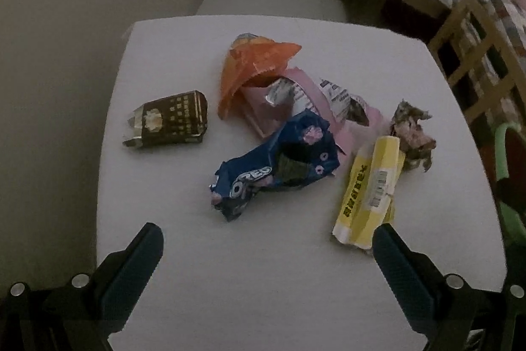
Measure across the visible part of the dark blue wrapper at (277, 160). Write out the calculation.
Physical span ≈ 10.9 cm
Edges: (211, 192), (332, 135)
Span in the image = √((332 − 211)² + (192 − 135)²) = 134 px
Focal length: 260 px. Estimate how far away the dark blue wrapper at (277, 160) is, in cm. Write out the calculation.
Distance from the camera = focal length × physical span / span in the image = 260 × 10.9 / 134 = 21.1 cm
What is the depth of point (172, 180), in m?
0.244
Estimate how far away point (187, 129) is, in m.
0.249
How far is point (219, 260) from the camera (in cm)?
22.0
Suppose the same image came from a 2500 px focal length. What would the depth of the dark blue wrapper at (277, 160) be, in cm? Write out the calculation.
Distance from the camera = focal length × physical span / span in the image = 2500 × 10.9 / 134 = 203.4 cm
